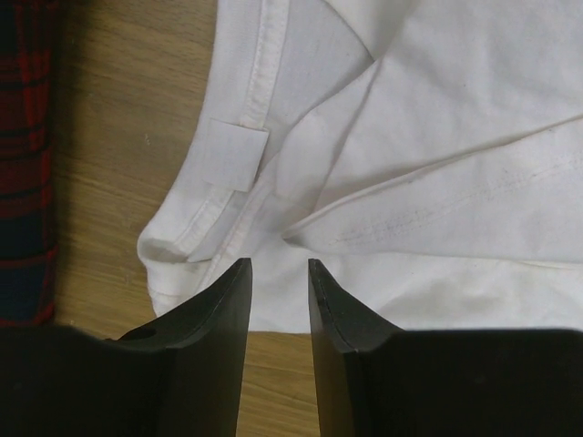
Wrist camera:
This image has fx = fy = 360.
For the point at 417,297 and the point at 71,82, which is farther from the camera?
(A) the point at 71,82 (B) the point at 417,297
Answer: B
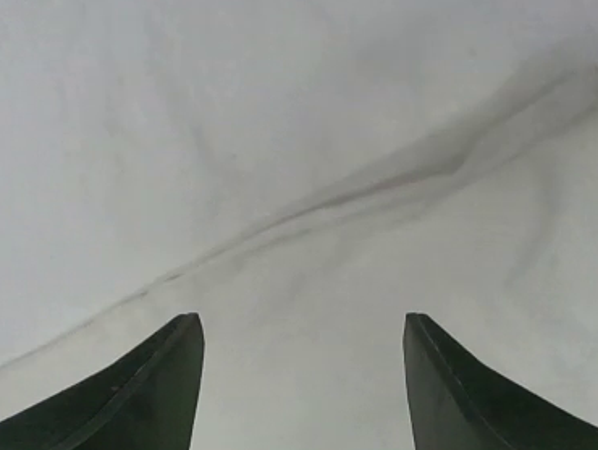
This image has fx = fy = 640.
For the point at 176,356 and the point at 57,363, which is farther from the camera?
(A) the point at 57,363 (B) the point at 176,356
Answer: A
